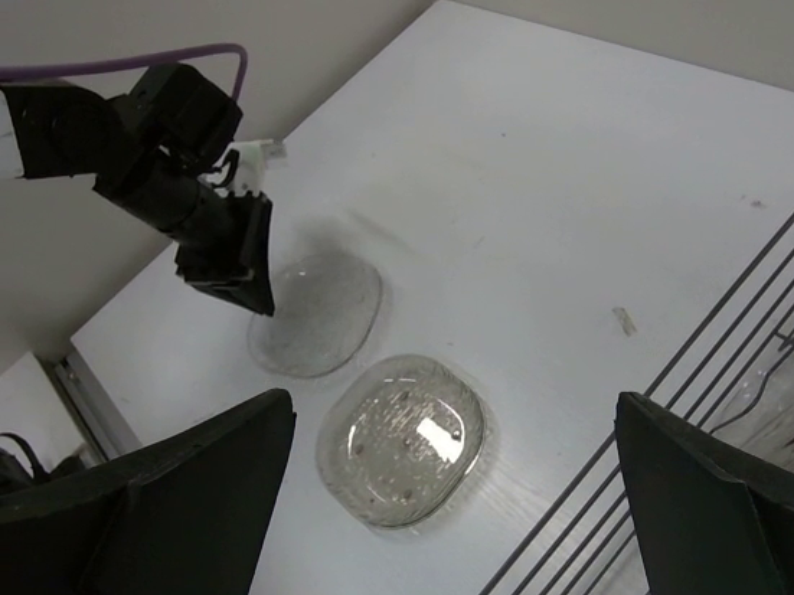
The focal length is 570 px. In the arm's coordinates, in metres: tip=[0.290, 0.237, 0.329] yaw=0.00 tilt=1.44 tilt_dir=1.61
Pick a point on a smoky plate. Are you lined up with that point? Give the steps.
Smoky plate: pixel (404, 440)
Spot straight below the gripper: (589, 582)
Gap right in the image ≈ -0.148 m
Gap up in the image ≈ 0.121 m
Image right, in the arm's axes = (cos(yaw), sin(yaw)) = (cos(0.00), sin(0.00)) = (1.000, 0.000)
Image up, in the arm's axes = (-sin(yaw), cos(yaw)) = (0.000, 1.000)
Move = gap right · image right + gap up · image up = -0.148 · (1.000, 0.000) + 0.121 · (0.000, 1.000) = (-0.148, 0.121) m
Goal = tip + move = (0.290, 0.237) + (-0.148, 0.121) = (0.142, 0.358) m
Distance to move = √((-0.148)² + 0.121²) = 0.191 m
Lined up (within 0.02 m)? 0.191 ≥ 0.02, so no
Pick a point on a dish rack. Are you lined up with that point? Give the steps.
Dish rack: pixel (750, 313)
Spot straight below the gripper: (589, 582)
Gap right in the image ≈ 0.151 m
Gap up in the image ≈ 0.198 m
Image right, in the arm's axes = (cos(yaw), sin(yaw)) = (cos(0.00), sin(0.00)) = (1.000, 0.000)
Image up, in the arm's axes = (-sin(yaw), cos(yaw)) = (0.000, 1.000)
Move = gap right · image right + gap up · image up = 0.151 · (1.000, 0.000) + 0.198 · (0.000, 1.000) = (0.151, 0.198) m
Goal = tip + move = (0.290, 0.237) + (0.151, 0.198) = (0.441, 0.435) m
Distance to move = √(0.151² + 0.198²) = 0.249 m
Lined up (within 0.02 m)? 0.249 ≥ 0.02, so no
